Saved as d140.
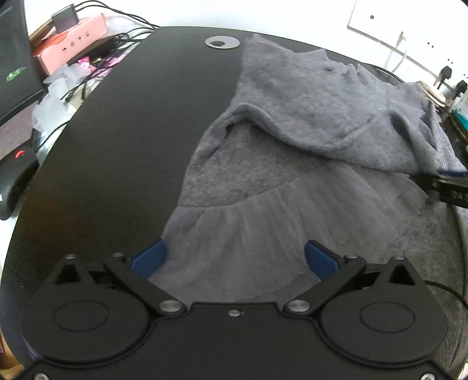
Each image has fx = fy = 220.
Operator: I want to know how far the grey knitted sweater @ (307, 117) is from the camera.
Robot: About 204 mm.
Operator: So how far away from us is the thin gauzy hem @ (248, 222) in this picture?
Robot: About 153 mm.
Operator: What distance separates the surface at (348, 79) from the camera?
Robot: About 270 mm.
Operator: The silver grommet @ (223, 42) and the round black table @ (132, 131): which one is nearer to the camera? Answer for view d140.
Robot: The round black table.
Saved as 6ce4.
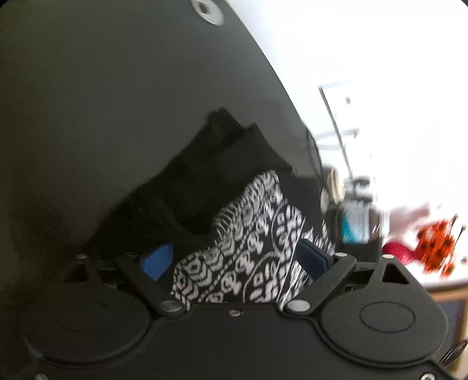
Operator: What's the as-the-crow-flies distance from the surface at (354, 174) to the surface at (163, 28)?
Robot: About 529 mm.
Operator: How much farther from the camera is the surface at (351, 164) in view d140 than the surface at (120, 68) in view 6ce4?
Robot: 54 mm.
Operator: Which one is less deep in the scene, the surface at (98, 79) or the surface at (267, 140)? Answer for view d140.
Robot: The surface at (267, 140).
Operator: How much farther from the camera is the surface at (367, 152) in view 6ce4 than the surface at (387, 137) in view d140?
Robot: 243 mm.
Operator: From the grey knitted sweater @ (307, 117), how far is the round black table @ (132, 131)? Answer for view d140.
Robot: About 177 mm.
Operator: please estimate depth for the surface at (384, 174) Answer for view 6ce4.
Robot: About 472 mm.
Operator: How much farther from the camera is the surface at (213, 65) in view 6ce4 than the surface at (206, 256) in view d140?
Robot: 81 mm.
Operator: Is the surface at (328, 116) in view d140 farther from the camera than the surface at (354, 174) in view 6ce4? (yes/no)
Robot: No.
